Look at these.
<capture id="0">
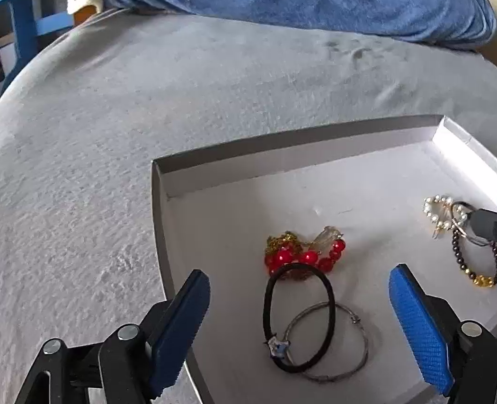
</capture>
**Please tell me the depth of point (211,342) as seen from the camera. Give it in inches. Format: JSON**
{"estimate_in": 5.6}

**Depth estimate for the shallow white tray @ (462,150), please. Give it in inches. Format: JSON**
{"estimate_in": 9.5}

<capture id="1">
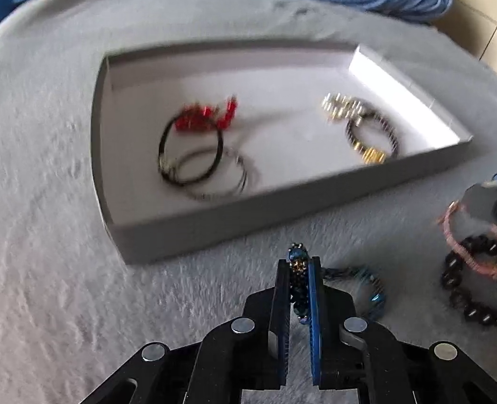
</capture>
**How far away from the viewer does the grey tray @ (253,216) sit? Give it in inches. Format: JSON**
{"estimate_in": 5.7}

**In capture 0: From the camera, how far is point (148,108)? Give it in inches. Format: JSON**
{"estimate_in": 12.3}

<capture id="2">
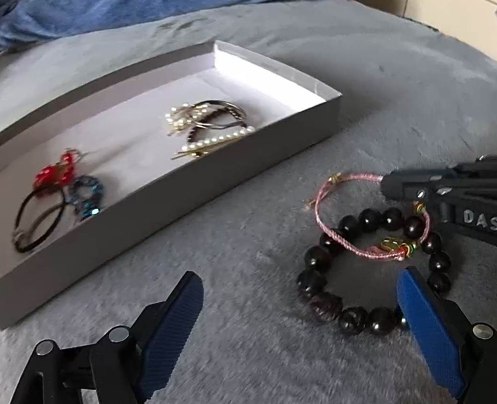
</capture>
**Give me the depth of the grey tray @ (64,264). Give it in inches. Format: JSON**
{"estimate_in": 5.1}

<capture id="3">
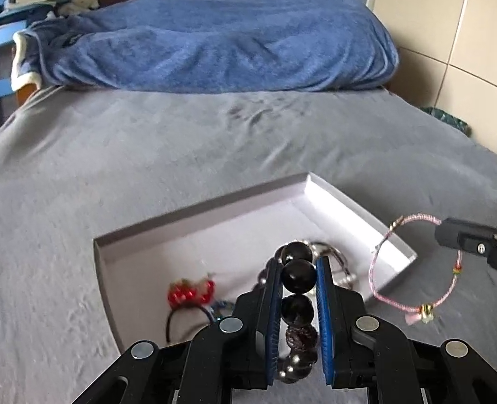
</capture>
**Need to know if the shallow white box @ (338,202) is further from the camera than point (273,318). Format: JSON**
{"estimate": true}

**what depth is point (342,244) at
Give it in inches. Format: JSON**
{"estimate_in": 13.1}

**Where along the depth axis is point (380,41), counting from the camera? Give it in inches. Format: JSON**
{"estimate_in": 35.4}

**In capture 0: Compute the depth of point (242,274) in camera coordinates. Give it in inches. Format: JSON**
{"estimate_in": 6.8}

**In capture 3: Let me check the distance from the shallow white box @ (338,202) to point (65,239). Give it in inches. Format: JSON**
{"estimate_in": 14.0}

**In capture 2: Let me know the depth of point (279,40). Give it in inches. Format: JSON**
{"estimate_in": 16.9}

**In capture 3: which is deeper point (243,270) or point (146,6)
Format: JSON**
{"estimate": "point (146,6)"}

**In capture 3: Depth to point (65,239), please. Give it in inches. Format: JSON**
{"estimate_in": 12.3}

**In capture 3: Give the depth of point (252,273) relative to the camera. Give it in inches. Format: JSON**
{"estimate_in": 11.6}

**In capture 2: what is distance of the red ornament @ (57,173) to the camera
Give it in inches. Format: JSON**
{"estimate_in": 7.6}

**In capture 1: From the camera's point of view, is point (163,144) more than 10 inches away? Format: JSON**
{"estimate": false}

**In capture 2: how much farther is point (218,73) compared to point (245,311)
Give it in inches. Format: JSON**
{"estimate_in": 7.1}

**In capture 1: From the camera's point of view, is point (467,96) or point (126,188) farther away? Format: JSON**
{"estimate": "point (467,96)"}

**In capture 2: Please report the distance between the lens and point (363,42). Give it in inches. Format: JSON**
{"estimate_in": 17.4}

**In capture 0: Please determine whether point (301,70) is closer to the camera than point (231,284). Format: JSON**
{"estimate": false}

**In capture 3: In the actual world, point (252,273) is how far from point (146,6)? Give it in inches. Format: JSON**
{"estimate_in": 44.3}

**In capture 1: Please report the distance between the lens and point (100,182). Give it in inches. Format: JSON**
{"estimate_in": 5.1}

